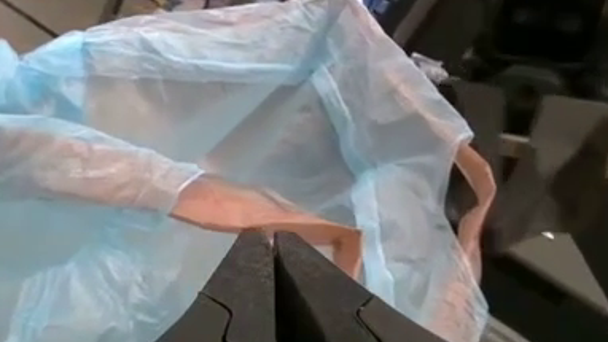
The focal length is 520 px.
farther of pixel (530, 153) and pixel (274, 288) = pixel (530, 153)
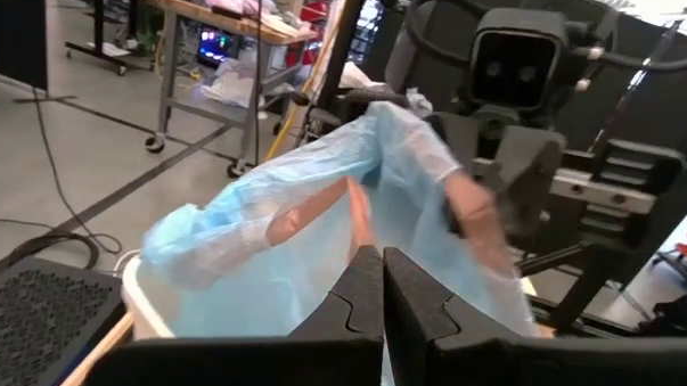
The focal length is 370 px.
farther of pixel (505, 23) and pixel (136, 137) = pixel (136, 137)
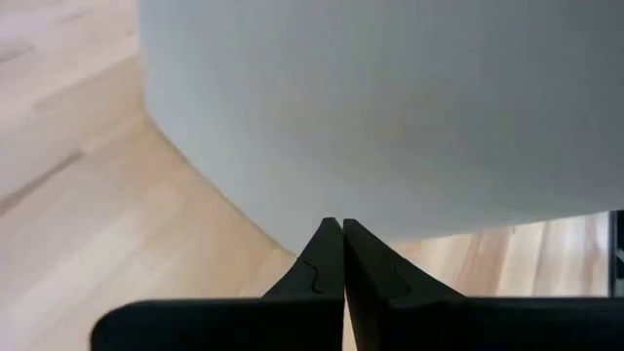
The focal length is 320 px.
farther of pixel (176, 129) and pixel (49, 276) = pixel (176, 129)
